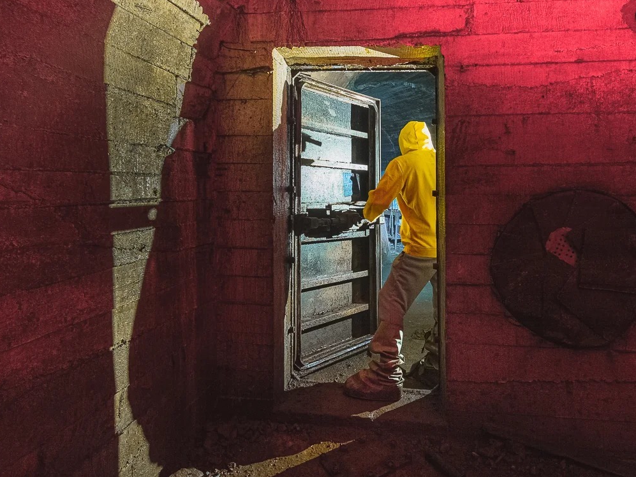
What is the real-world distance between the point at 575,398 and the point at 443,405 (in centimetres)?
84

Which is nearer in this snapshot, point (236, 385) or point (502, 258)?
point (502, 258)

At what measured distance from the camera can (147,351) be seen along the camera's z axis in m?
2.35

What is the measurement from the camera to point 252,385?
303cm

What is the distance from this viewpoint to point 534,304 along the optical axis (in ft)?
8.13

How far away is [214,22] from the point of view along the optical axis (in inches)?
106

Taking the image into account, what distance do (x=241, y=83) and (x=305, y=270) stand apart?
5.45 feet

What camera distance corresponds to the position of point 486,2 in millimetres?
2531

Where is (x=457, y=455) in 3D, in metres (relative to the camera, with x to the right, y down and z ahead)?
(0.91, 1.42, 2.56)

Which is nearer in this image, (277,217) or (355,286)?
(277,217)

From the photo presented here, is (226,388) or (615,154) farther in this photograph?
(226,388)

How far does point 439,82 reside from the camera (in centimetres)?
274

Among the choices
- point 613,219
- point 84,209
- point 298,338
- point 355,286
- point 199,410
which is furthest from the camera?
point 355,286

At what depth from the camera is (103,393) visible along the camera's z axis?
79.9 inches

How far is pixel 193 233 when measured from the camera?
9.18 feet

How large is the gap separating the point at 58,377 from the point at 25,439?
24 centimetres

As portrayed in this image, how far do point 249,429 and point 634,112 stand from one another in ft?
10.9

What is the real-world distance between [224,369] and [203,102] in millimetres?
1938

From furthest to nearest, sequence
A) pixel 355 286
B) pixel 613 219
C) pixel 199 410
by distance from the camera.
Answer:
pixel 355 286
pixel 199 410
pixel 613 219

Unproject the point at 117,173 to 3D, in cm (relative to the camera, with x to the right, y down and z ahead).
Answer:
(-101, -33, 210)

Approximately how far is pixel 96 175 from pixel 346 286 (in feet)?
9.07

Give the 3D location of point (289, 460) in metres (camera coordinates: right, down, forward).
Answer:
(-0.18, 1.45, 2.63)

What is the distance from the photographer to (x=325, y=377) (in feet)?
11.8
